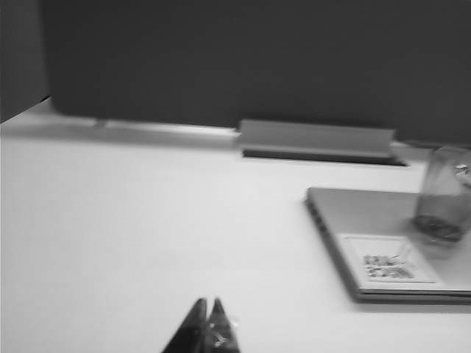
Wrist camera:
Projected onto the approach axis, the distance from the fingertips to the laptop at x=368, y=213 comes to 0.333 metres.
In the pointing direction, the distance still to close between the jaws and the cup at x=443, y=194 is 0.295 metres.
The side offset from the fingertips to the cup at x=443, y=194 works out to 0.259 metres right.
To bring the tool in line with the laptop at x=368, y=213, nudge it right.
